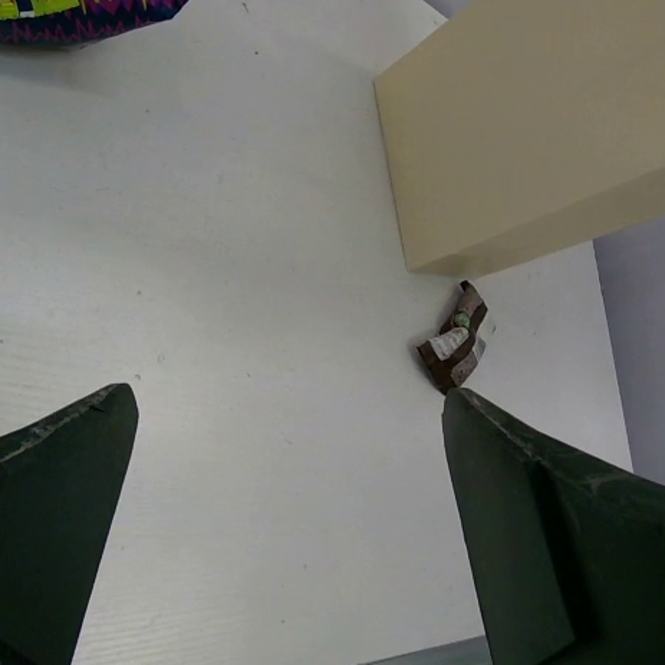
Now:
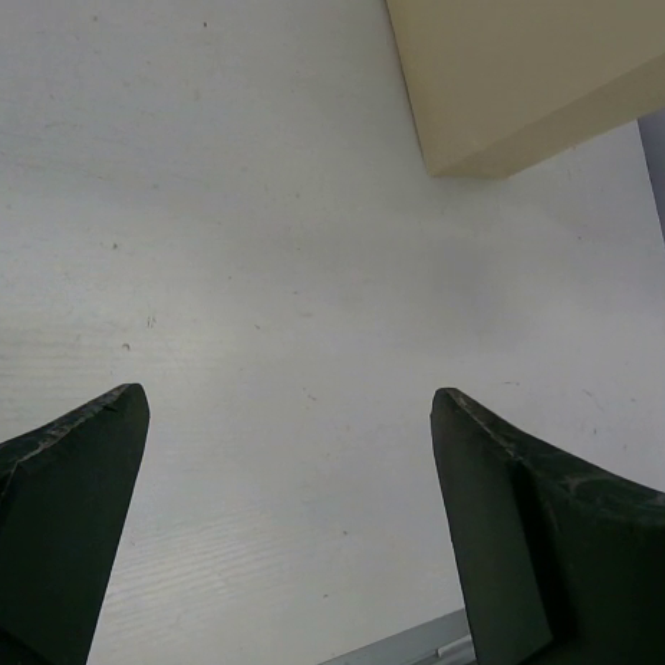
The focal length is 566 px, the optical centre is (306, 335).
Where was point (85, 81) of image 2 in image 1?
[133, 158]
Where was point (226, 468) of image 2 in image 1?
[208, 493]
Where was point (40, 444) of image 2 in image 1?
on the gripper
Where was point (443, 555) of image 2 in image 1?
[390, 601]
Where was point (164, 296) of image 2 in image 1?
[174, 339]
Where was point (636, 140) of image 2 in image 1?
[591, 256]
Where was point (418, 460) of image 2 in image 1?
[375, 511]
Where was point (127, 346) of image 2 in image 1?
[138, 377]
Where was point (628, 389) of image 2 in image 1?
hidden
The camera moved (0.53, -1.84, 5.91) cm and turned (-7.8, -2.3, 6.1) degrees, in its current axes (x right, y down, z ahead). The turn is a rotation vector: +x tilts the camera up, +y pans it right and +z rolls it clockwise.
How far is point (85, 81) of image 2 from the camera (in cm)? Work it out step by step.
Match in image 1: (133, 158)
Lens distortion: small
Without the rotation = (133, 158) rotated by (7.8, 2.3, -6.1) degrees = (127, 92)
Parallax in x = 127 - 85 = 42 px
Pixels from centre = 127 - 306 = -179 px
Depth = (focal length · move right - pixels from centre · move ahead) / parallax = (566 · 0.53 - (-179) · 5.91) / 42 = (299.98 - (-1057.89)) / 42 = 1357.87 / 42 = 32.3 cm
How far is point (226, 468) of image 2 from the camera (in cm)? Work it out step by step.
Match in image 1: (208, 493)
Lens distortion: small
Without the rotation = (208, 493) rotated by (7.8, 2.3, -6.1) degrees = (246, 420)
Parallax in y = 420 - 468 = -48 px
Pixels from centre = 420 - 335 = 85 px
Depth = (focal length · move down - pixels from centre · move ahead) / parallax = (566 · (-1.84) - 85 · 5.91) / (-48) = (-1041.44 - 502.35) / (-48) = -1543.79 / (-48) = 32.2 cm
